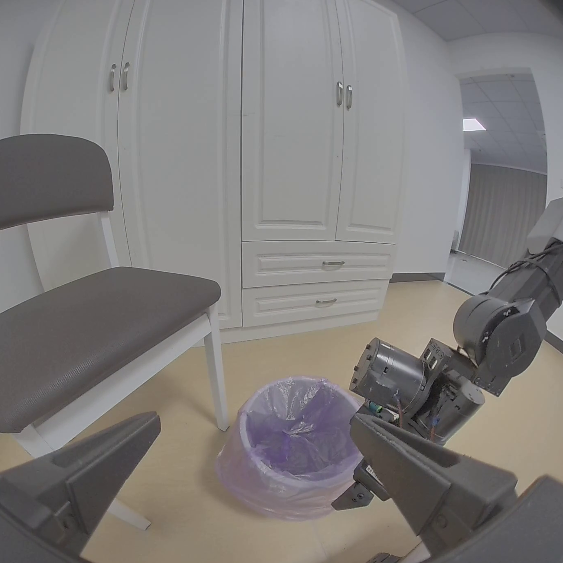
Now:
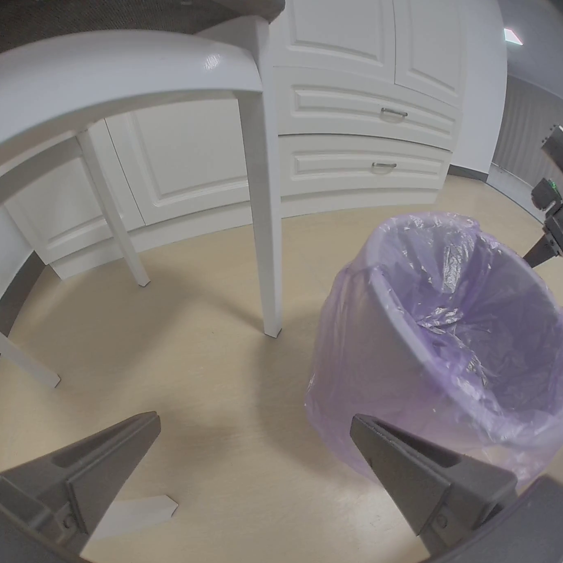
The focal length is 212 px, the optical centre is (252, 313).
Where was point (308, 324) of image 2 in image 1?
hidden
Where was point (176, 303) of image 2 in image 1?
[164, 400]
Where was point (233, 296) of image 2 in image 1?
[202, 400]
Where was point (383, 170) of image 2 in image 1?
[325, 304]
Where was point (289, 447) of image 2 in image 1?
[222, 496]
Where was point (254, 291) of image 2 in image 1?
[216, 399]
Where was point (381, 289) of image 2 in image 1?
[242, 420]
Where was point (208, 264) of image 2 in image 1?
[188, 374]
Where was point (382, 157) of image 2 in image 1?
[324, 296]
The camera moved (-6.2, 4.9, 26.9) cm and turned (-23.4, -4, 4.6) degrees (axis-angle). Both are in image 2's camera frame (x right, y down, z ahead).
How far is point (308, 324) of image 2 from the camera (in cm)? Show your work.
Same point in image 1: hidden, so can't triangulate
Depth ≈ 39.6 cm
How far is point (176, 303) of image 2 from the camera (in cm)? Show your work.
Same point in image 1: (164, 400)
Lens distortion: too large to triangulate
Depth ≈ 46.4 cm
